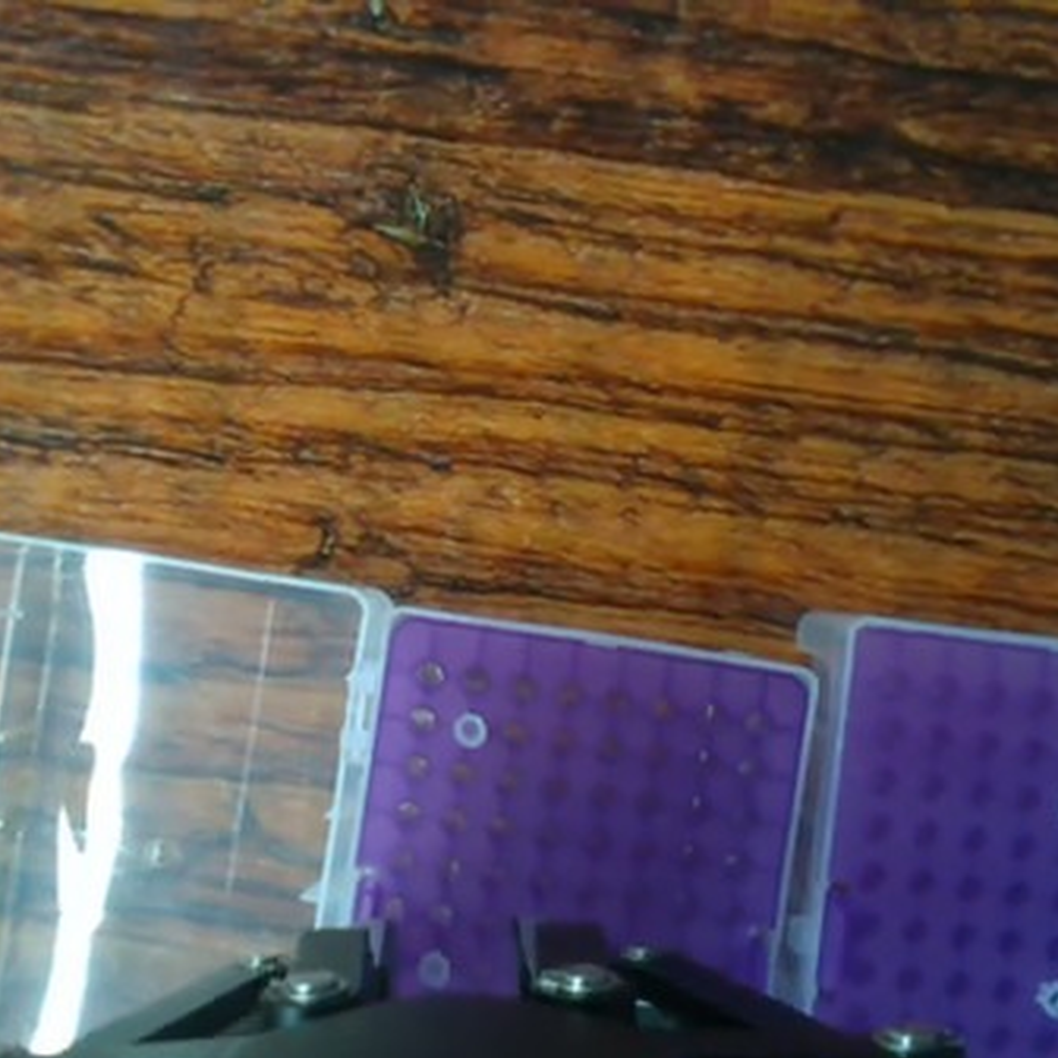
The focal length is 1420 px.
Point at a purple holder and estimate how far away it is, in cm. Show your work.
Position in the image: (587, 757)
Edge pixels: (367, 798), (792, 851)
Size in pixels = sqrt((792 - 367)^2 + (851 - 798)^2) = 428 px
Real size: about 8.0 cm
Distance from the camera = focal length * real size / size in pixels = 1420 * 8.0 / 428 = 26.5 cm
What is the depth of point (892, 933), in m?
0.263
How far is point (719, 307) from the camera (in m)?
0.309
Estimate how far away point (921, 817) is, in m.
0.263
